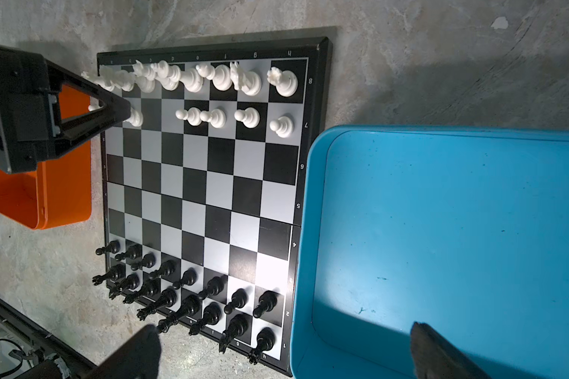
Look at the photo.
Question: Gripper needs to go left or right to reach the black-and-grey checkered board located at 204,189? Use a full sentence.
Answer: Aligning the TCP with the black-and-grey checkered board located at 204,189 requires a shift to the left.

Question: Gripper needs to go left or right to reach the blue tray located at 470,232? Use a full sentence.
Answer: Aligning the TCP with the blue tray located at 470,232 requires a shift to the right.

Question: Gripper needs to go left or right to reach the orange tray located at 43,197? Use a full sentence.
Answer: Aligning the TCP with the orange tray located at 43,197 requires a shift to the left.

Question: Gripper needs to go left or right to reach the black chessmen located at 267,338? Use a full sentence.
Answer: Aligning the TCP with the black chessmen located at 267,338 requires a shift to the left.

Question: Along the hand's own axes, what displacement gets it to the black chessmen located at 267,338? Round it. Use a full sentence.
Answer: Go 1 cm to the left, 14 cm down and 10 cm forward.

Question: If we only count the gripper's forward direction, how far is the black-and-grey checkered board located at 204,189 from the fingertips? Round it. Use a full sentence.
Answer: The forward offset of the black-and-grey checkered board located at 204,189 from the gripper's fingertips along the gripper's pointing direction is 17 cm.

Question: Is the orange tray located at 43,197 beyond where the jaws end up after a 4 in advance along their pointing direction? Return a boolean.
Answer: True

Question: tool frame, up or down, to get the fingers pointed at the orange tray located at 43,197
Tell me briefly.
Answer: It's down.

